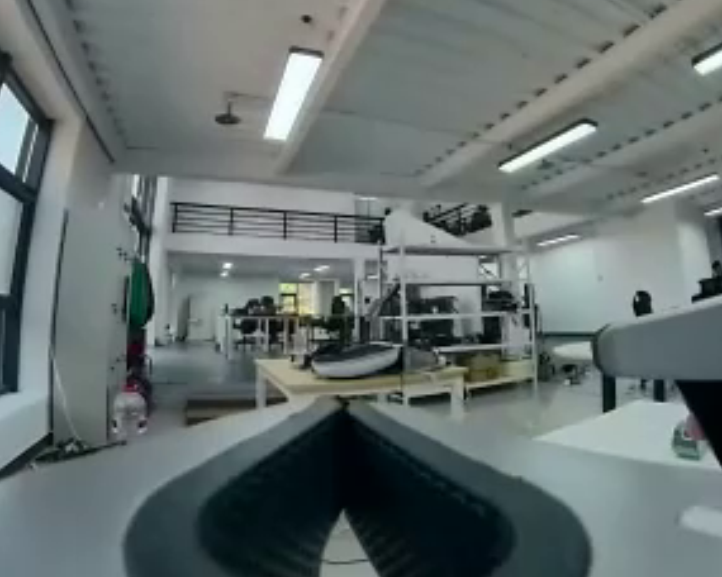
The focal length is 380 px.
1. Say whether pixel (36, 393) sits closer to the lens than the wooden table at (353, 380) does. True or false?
false
